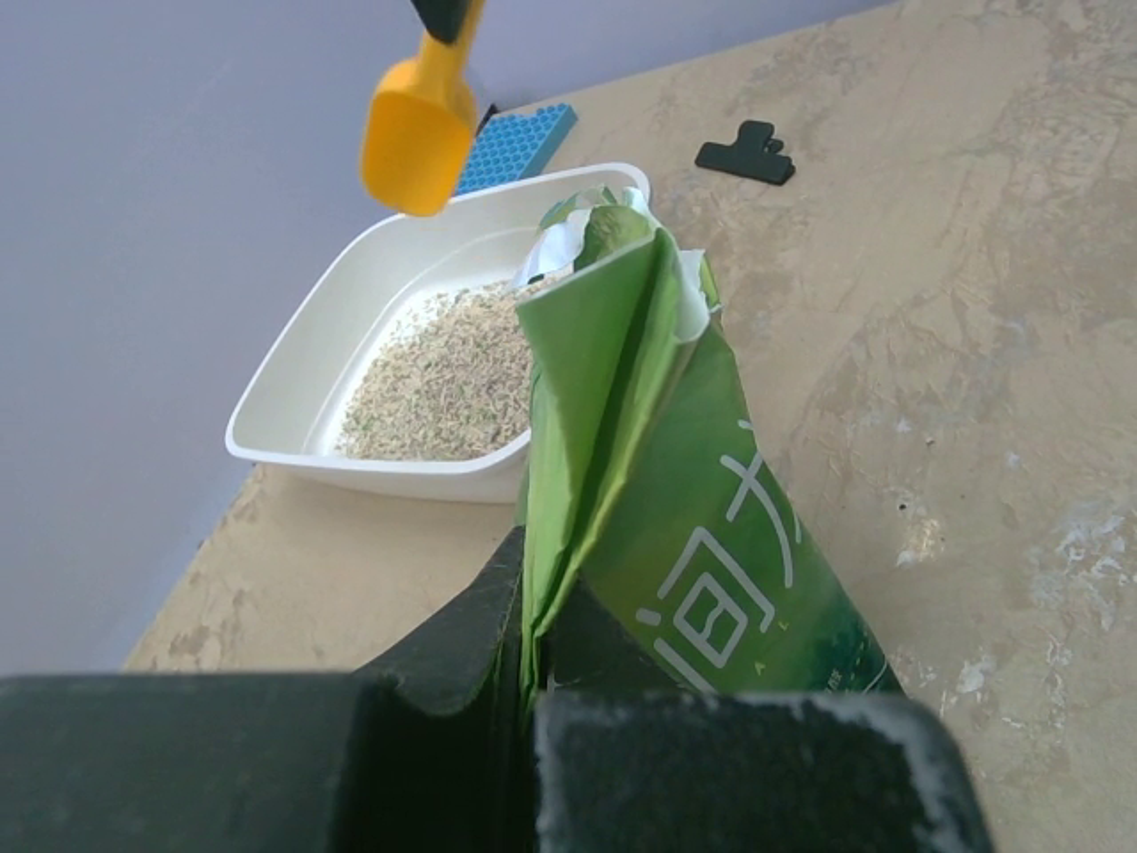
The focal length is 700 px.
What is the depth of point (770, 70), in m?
0.637
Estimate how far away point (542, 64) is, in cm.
85.9
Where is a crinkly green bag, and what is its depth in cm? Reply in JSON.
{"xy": [652, 502], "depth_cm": 16.5}
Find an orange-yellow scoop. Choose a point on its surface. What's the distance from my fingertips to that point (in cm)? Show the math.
Where the fingertips would meet: pixel (541, 546), depth ≈ 14.8 cm
Orange-yellow scoop: pixel (420, 132), depth ≈ 37.6 cm
Forward = object depth - fingertip depth = 37.6 - 14.8 = 22.8 cm
Right of the fingertips ≈ -7.9 cm
Down from the fingertips ≈ -18.8 cm
Total distance = sqrt(forward^2 + right^2 + down^2) = sqrt(22.8^2 + (-7.9)^2 + (-18.8)^2) = 30.6 cm
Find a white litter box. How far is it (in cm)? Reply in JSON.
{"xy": [286, 422], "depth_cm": 61.2}
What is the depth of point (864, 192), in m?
0.486
